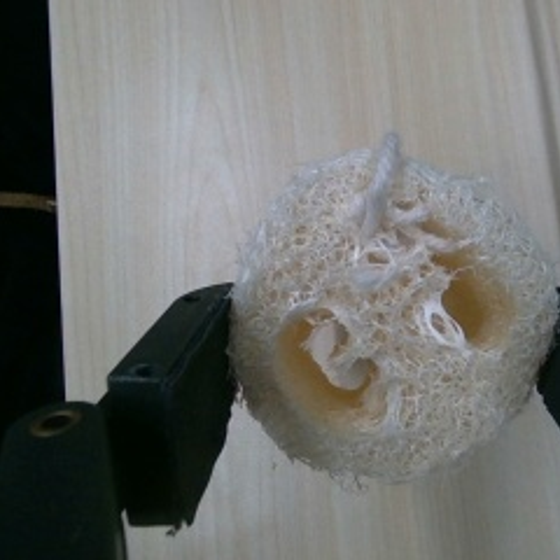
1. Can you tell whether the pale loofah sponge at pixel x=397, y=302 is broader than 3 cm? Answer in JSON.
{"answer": true}
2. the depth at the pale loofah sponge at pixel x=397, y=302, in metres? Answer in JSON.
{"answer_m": 0.076}
